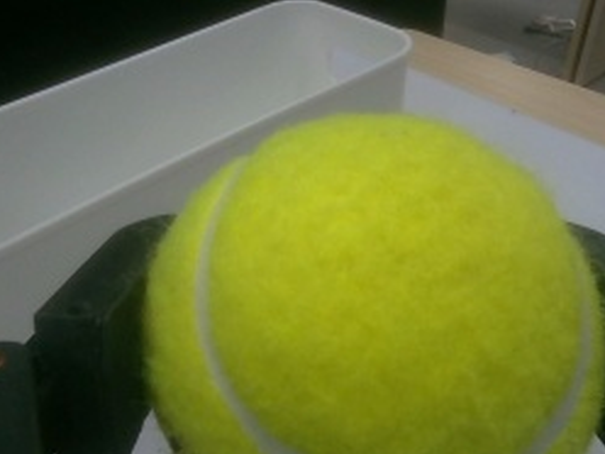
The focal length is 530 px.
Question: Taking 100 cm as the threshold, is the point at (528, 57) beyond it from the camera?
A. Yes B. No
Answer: A

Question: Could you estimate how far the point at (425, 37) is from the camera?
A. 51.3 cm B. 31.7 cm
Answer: A

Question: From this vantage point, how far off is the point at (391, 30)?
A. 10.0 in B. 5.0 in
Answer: A

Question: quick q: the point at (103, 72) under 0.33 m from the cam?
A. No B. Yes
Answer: B

